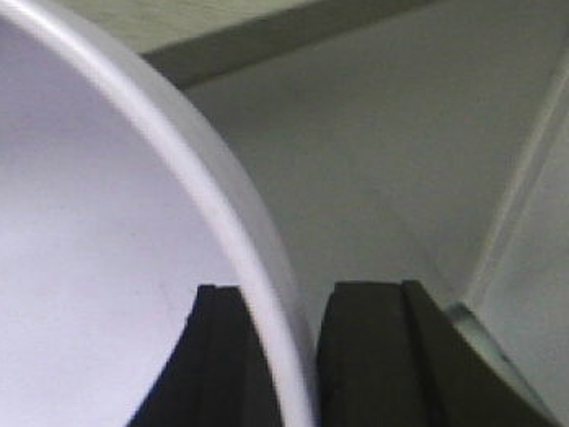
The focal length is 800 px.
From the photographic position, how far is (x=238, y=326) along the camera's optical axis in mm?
107

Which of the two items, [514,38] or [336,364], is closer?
[336,364]

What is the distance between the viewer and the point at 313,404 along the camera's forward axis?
3.63 inches

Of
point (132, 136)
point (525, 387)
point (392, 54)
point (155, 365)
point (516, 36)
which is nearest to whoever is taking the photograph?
point (132, 136)

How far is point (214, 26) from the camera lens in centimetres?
54.1

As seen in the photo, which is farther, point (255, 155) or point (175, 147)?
point (255, 155)

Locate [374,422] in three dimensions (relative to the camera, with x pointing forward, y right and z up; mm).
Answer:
(89, 10, -22)

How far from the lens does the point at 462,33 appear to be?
0.70 m

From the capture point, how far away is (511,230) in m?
1.07

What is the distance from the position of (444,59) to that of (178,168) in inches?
25.97

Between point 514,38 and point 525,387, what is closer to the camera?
point 514,38

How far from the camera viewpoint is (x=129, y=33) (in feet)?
1.75

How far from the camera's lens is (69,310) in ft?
0.55

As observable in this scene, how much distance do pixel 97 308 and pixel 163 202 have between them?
3.2 centimetres

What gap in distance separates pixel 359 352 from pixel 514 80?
764 mm

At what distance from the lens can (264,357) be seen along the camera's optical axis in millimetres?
98

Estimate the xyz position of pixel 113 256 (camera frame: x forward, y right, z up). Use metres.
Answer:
(0.161, -0.033, -0.008)

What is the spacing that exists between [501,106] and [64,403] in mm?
741

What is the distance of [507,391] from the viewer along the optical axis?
3.56 inches

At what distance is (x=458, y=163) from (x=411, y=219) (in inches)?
3.50

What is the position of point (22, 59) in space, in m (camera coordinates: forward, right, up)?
(0.137, -0.045, 0.026)

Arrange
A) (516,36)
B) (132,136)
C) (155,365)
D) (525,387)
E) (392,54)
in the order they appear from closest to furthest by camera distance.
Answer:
(132,136) < (155,365) < (392,54) < (516,36) < (525,387)

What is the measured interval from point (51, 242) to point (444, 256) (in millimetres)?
943
